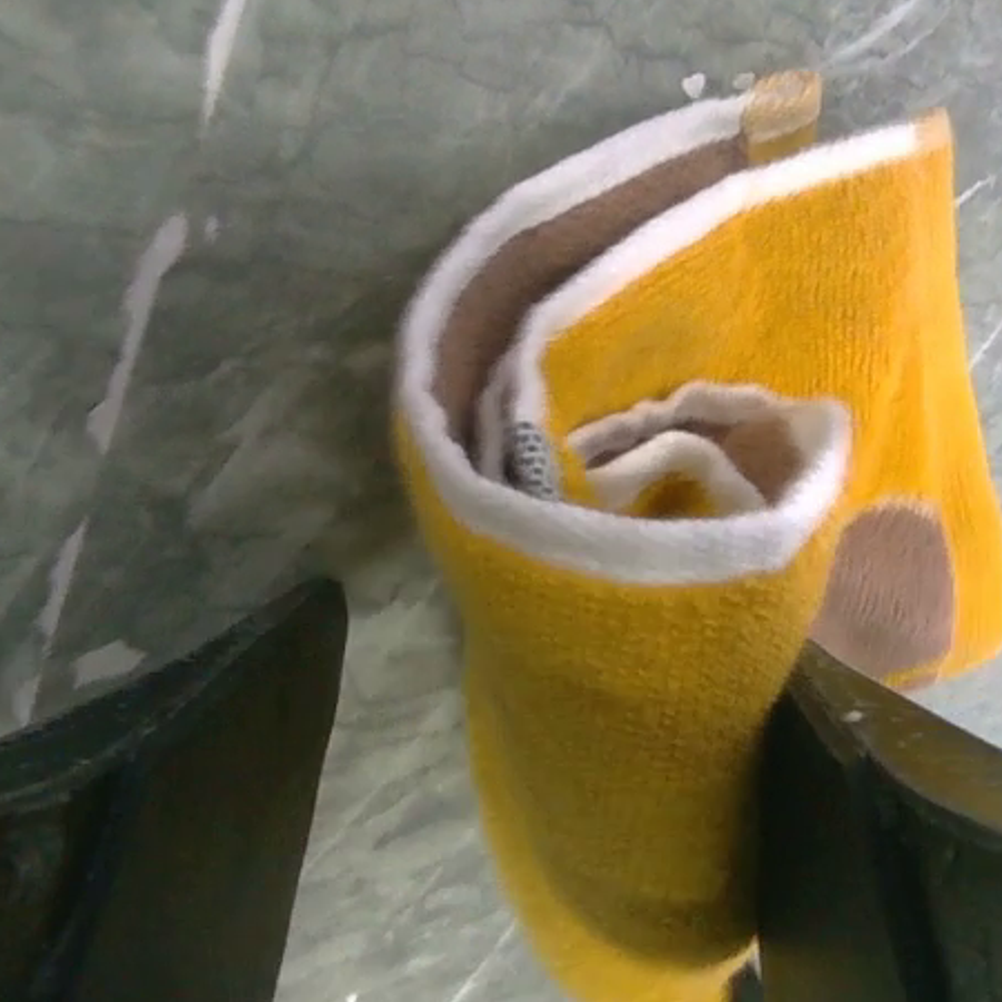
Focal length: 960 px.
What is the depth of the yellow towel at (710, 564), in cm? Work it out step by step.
Real size: about 10.5 cm
Endpoints: (650, 122), (752, 865)
Apparent size = sqrt((752 - 650)^2 + (865 - 122)^2) = 750 px
Distance from the camera = focal length * real size / apparent size = 960 * 10.5 / 750 = 13.4 cm
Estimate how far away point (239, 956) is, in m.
0.10
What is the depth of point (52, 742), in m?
0.08
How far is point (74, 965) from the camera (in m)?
0.07
